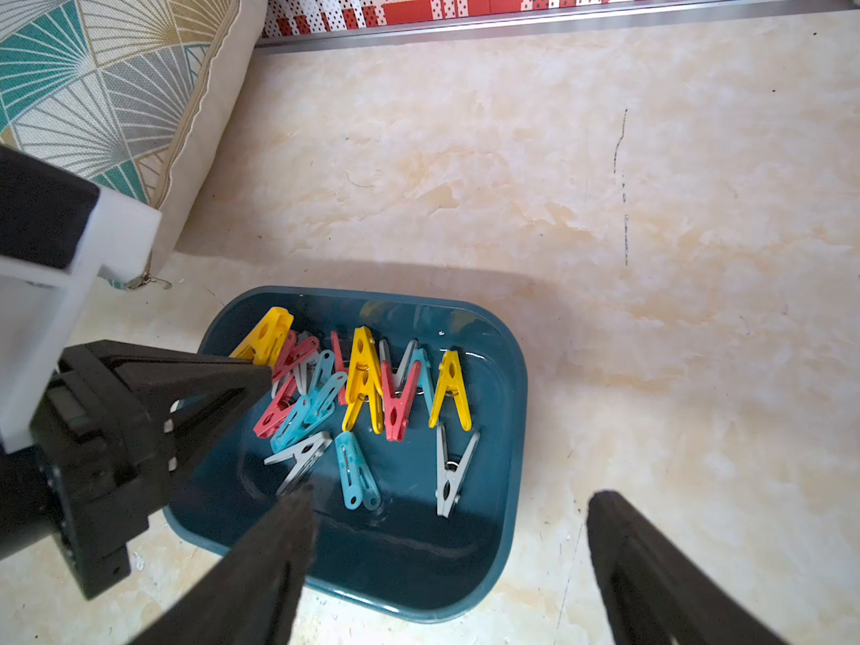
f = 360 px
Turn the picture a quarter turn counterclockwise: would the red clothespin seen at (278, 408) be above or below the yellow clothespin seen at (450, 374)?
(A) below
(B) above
A

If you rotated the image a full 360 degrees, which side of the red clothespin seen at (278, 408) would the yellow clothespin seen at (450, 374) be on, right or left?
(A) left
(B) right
B

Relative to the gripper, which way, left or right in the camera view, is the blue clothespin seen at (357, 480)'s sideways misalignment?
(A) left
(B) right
A

